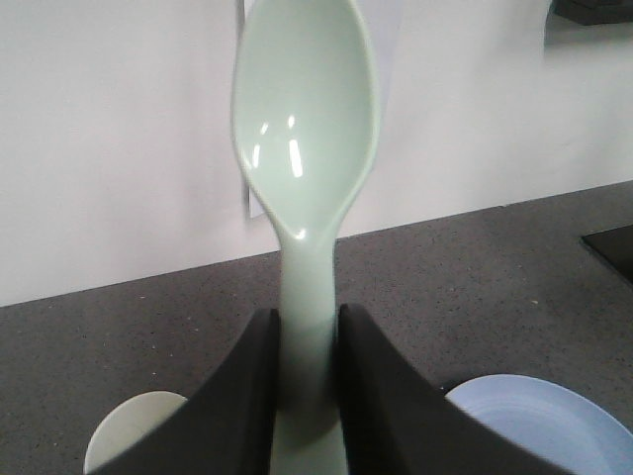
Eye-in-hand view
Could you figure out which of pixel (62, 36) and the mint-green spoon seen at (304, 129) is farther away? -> Pixel (62, 36)
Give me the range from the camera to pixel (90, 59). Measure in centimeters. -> 47.7 centimetres
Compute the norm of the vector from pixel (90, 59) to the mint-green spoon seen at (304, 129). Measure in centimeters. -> 43.2 centimetres
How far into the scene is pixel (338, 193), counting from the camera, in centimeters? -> 11.8 centimetres
